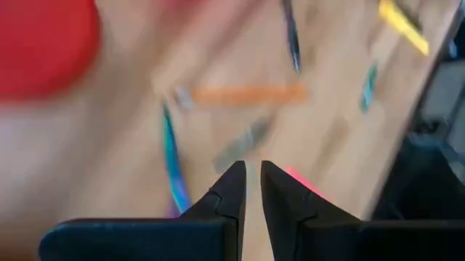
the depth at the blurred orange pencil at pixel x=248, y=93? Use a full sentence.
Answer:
From the lens, the blurred orange pencil at pixel x=248, y=93 is about 29.8 centimetres away.
